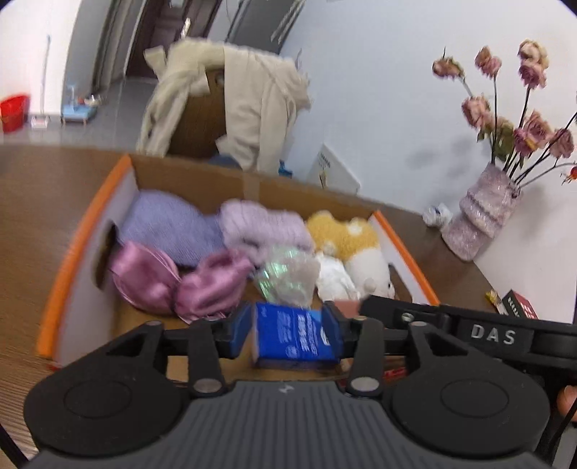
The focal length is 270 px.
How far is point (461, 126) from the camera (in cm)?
66.6
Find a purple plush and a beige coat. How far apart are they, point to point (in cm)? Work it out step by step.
Purple plush: pixel (251, 228), depth ≈ 26.3 cm
Beige coat: pixel (265, 90), depth ≈ 80.9 cm
Difference across the image ≈ 49.9 cm
Depth difference = 80.9 - 26.3 = 54.6 cm
Straight-line distance = √(difference across the image² + depth difference²) = √(49.9² + 54.6²) = 74.0 cm
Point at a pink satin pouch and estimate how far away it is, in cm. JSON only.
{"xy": [147, 279], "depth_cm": 17.6}
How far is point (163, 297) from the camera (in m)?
0.183
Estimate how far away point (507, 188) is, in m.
0.447
